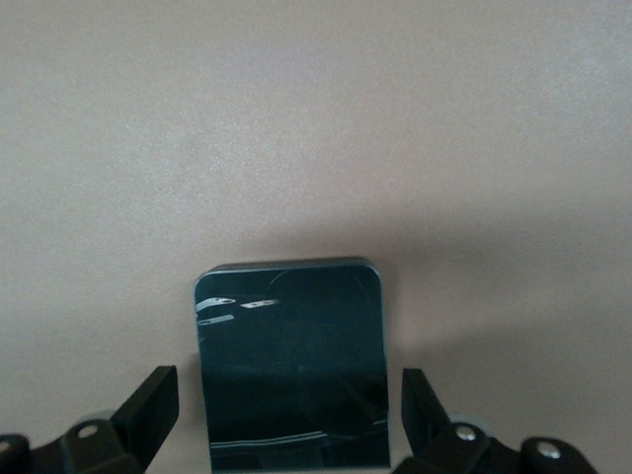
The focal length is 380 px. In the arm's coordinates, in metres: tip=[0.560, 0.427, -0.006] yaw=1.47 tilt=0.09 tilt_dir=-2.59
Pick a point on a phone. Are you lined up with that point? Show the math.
Phone: at (291, 360)
Spot straight below the gripper: (293, 377)
Gap right in the picture ≈ 0.001 m
Gap up in the picture ≈ 0.013 m
Picture right, in the arm's axes = (cos(yaw), sin(yaw)) = (cos(1.47), sin(1.47)) = (0.101, 0.995)
Picture up, in the arm's axes = (-sin(yaw), cos(yaw)) = (-0.995, 0.101)
Move = gap right * picture right + gap up * picture up = 0.001 * (0.101, 0.995) + 0.013 * (-0.995, 0.101) = (-0.013, 0.002) m
Target = tip + move = (0.560, 0.427) + (-0.013, 0.002) = (0.547, 0.429) m
Length of the move = sqrt((-0.013)^2 + 0.002^2) = 0.013 m
Lined up (within 0.02 m)? 0.013 < 0.02, so yes
